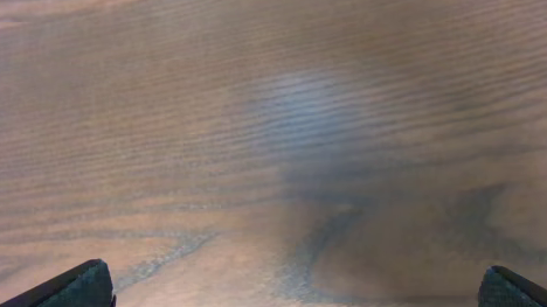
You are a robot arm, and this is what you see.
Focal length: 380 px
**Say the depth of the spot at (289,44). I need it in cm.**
The camera is 24.6 cm from the spot at (289,44).

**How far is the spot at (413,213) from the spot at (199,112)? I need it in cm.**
I get 14.0 cm.

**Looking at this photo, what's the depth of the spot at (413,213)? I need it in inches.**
7.8 in.

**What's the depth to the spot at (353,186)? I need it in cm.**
About 20.7 cm.

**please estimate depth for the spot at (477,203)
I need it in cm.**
Maybe 19.3 cm.

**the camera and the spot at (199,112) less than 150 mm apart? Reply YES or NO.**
NO

